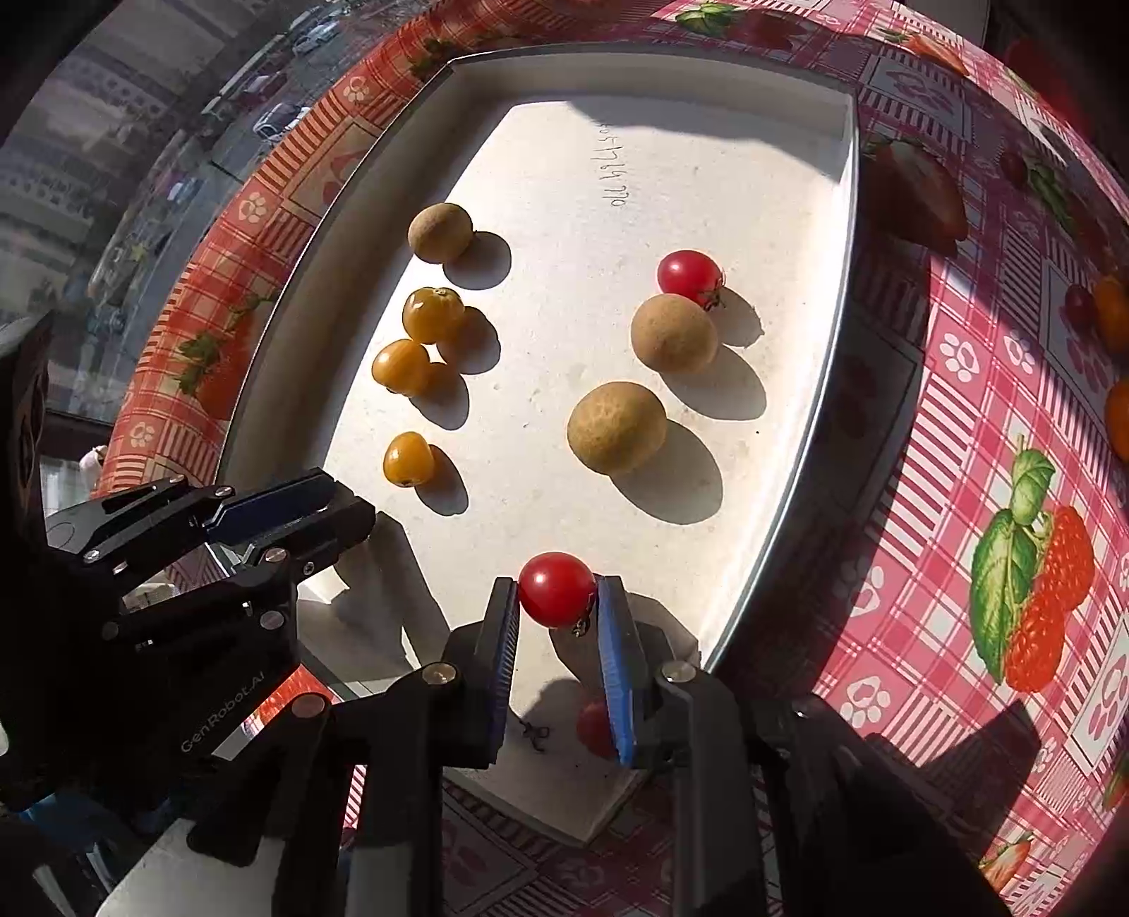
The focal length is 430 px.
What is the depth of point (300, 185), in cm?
17.6
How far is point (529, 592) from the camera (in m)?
0.118
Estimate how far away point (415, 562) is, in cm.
15.3
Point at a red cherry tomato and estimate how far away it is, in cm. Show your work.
Pixel: (554, 584)
Edge pixels: (541, 624), (568, 554)
Size in the image = sqrt((568 - 541)**2 + (624 - 554)**2) = 75 px
Physical size ~ 2.1 cm
Depth = focal length * physical size / size in the image = 430 * 2.1 / 75 = 12.0 cm
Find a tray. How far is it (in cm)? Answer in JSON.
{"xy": [734, 157], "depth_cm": 12.9}
